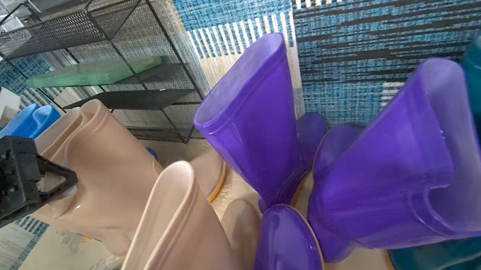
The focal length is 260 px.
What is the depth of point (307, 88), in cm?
52.2
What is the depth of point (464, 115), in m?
0.200
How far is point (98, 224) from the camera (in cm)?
39.4
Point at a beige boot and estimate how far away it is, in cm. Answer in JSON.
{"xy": [98, 210], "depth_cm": 37.7}
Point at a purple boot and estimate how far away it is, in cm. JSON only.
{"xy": [244, 120], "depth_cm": 31.1}
